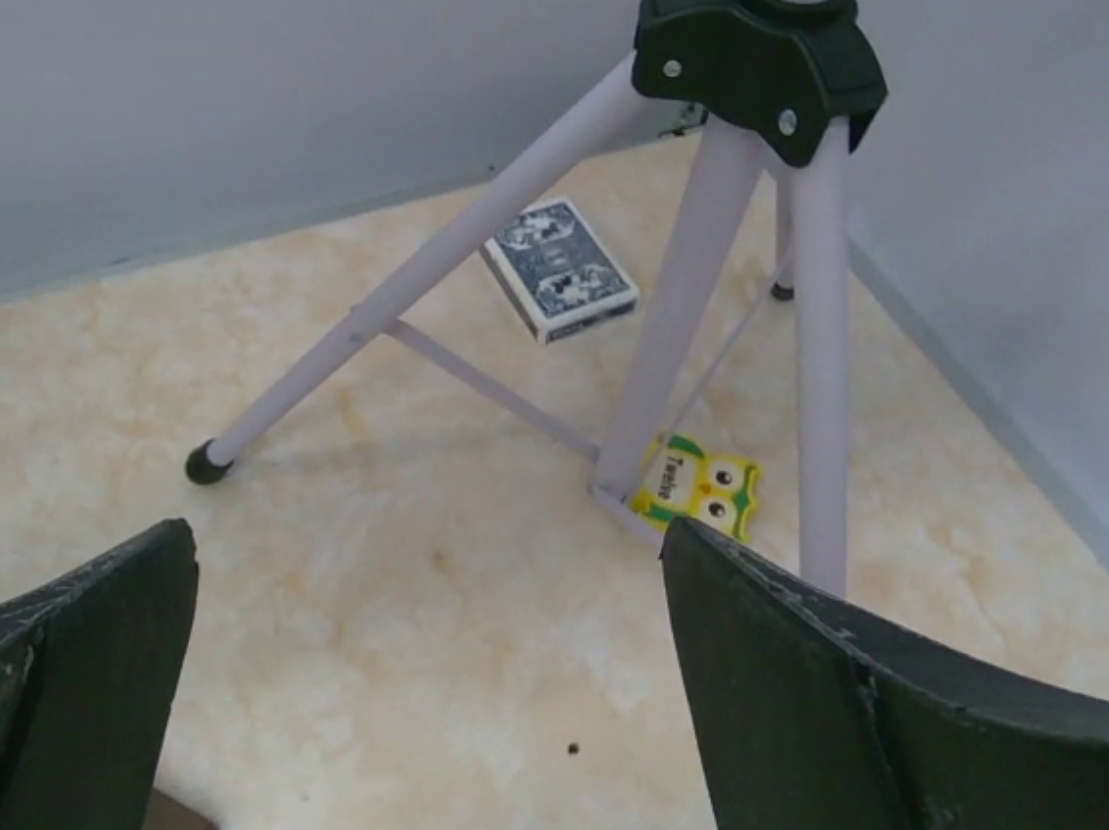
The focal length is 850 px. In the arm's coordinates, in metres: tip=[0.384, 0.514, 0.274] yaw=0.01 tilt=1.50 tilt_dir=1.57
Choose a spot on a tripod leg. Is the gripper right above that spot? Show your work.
Tripod leg: at (609, 104)
Spot straight below the gripper: (407, 826)
Error right in the image ≈ 0.046 m
Error up in the image ≈ 0.131 m
Image right, in the arm's axes = (cos(yaw), sin(yaw)) = (cos(0.01), sin(0.01)) = (1.000, 0.010)
Image up, in the arm's axes = (-sin(yaw), cos(yaw)) = (-0.010, 1.000)
Move = error right × image right + error up × image up = 0.046 × (1.000, 0.010) + 0.131 × (-0.010, 1.000) = (0.045, 0.131) m
New position = tip + move = (0.384, 0.514) + (0.045, 0.131) = (0.429, 0.645) m
Distance to move = √(0.045² + 0.131²) = 0.139 m
Lined up (within 0.02 m)? 0.139 ≥ 0.02, so no
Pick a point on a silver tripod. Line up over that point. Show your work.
Silver tripod: at (754, 50)
Spot straight below the gripper: (407, 826)
Error right in the image ≈ 0.074 m
Error up in the image ≈ 0.116 m
Image right, in the arm's axes = (cos(yaw), sin(yaw)) = (cos(0.01), sin(0.01)) = (1.000, 0.010)
Image up, in the arm's axes = (-sin(yaw), cos(yaw)) = (-0.010, 1.000)
Move = error right × image right + error up × image up = 0.074 × (1.000, 0.010) + 0.116 × (-0.010, 1.000) = (0.073, 0.117) m
New position = tip + move = (0.384, 0.514) + (0.073, 0.117) = (0.457, 0.631) m
Distance to move = √(0.073² + 0.117²) = 0.138 m
Lined up already (within 0.02 m)? 0.138 ≥ 0.02, so no
